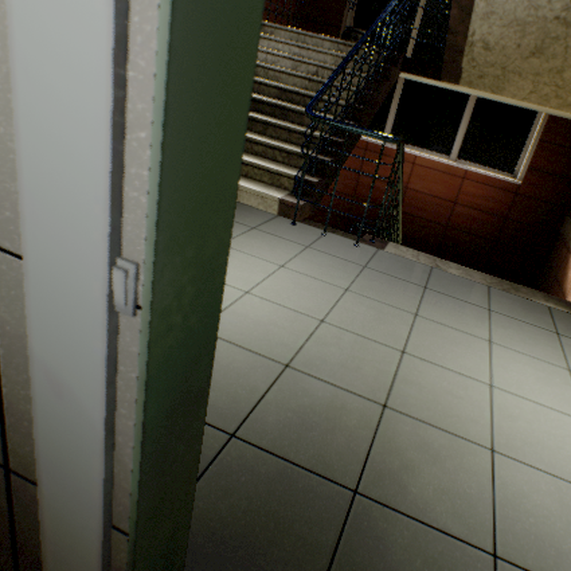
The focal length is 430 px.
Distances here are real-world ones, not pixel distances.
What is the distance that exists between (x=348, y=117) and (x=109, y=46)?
15.8 feet

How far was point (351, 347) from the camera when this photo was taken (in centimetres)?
235

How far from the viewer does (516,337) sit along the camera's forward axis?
2.76 meters

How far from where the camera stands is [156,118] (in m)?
0.52

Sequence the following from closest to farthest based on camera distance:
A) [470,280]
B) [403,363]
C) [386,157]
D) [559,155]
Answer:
[403,363] → [470,280] → [559,155] → [386,157]

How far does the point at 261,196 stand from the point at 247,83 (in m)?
3.51

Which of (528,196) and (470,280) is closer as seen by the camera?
(470,280)

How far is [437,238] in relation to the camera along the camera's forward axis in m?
8.37

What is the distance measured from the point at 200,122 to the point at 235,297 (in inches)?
81.3

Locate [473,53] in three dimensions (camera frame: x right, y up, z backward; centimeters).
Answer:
(219, 271, -462)

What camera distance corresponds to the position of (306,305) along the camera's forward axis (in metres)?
2.67

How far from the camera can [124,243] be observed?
61 cm

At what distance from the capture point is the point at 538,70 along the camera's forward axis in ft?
14.5

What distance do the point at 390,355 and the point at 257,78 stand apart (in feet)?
13.7

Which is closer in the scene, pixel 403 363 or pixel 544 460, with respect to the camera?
pixel 544 460

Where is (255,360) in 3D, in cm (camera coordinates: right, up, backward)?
(-13, -35, -212)

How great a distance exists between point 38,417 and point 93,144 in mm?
501

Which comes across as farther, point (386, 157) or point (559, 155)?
point (386, 157)

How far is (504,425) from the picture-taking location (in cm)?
197

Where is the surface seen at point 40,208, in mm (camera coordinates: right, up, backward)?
(-318, 104, -614)

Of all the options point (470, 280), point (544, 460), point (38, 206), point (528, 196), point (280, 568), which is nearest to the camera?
point (38, 206)

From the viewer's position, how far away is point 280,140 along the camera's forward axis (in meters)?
4.71

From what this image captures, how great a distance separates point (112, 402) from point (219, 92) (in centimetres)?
50
